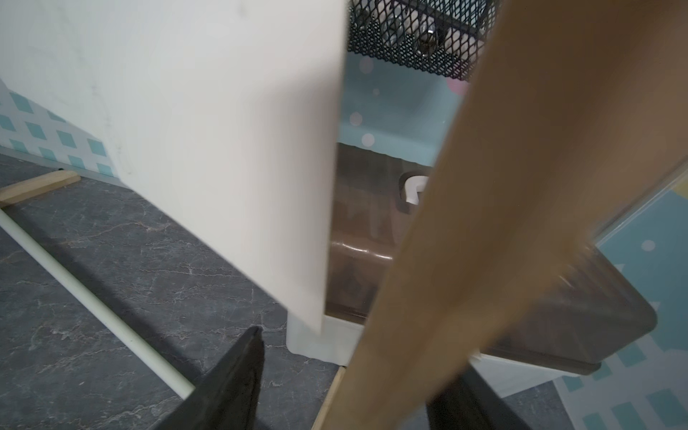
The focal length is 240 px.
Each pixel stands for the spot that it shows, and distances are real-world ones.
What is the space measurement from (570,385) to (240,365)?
1.865 feet

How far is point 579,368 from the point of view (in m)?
0.243

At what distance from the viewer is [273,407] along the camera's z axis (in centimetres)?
27.9

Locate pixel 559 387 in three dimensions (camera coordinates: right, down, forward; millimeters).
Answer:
(348, 263, 378)

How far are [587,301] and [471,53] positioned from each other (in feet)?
0.716

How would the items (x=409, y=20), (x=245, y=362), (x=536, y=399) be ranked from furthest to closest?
(x=536, y=399) → (x=409, y=20) → (x=245, y=362)

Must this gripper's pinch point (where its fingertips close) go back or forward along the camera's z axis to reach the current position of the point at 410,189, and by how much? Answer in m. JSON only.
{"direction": "forward", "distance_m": 0.175}

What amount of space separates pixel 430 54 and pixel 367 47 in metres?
0.047

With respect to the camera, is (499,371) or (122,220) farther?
(122,220)

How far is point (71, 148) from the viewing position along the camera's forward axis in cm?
48.1

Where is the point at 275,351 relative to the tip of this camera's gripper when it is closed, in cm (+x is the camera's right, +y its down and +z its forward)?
(-8.5, 12.7, 22.6)

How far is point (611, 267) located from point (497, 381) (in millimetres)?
170

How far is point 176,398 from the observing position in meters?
0.267

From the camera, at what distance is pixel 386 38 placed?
17.7cm

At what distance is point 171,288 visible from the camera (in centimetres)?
35.1

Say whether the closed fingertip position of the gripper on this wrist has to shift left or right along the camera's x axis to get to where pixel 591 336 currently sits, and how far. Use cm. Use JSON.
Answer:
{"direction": "right", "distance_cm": 23.5}

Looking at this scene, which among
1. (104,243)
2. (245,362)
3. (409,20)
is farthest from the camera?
(104,243)

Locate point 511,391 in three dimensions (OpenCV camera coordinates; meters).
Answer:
(0.222, 0.220, 0.310)

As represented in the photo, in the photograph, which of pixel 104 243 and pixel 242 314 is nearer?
pixel 242 314

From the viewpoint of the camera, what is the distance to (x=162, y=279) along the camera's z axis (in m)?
0.359

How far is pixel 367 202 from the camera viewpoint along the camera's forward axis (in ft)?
0.776

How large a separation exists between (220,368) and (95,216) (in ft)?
1.656

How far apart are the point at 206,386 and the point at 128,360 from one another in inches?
12.57

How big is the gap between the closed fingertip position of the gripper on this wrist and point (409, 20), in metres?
0.203

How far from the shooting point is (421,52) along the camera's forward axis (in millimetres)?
178

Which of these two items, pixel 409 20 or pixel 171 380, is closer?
pixel 409 20

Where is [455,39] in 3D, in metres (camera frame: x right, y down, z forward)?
(0.088, -0.118, 0.181)
